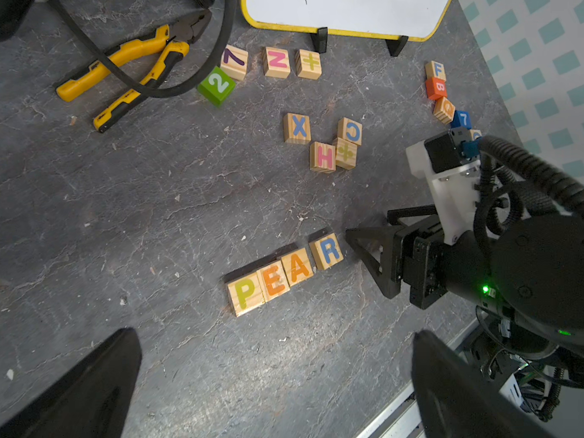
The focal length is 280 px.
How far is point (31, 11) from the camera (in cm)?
25.7
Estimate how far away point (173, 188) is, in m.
0.273
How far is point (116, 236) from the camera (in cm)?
24.5
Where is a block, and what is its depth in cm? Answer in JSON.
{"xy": [295, 122], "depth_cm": 33.2}
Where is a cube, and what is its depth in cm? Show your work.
Pixel: (217, 85)
Edges: (207, 98), (227, 75)
Span in pixels = √((227 - 207)² + (98 - 75)²) = 30 px
Physical span ≈ 3.3 cm
Depth = focal length × physical span / span in pixels = 280 × 3.3 / 30 = 30.8 cm
